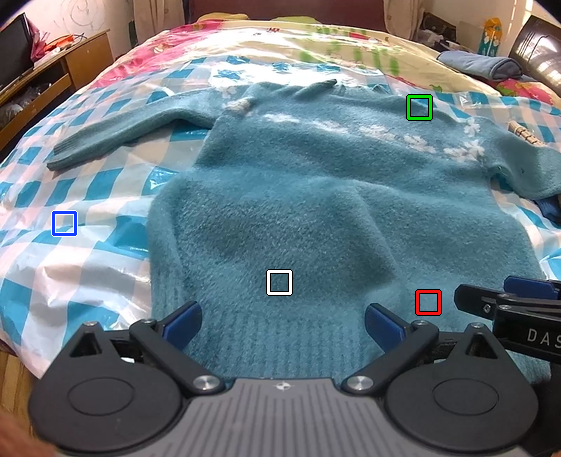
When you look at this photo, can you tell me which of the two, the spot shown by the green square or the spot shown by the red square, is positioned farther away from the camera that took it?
The spot shown by the green square, I'd say.

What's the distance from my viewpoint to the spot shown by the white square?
0.198 m or so.

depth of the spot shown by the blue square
Around 0.235 m.

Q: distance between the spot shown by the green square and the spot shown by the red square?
0.390 m

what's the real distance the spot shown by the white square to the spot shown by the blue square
Just about 0.272 m.

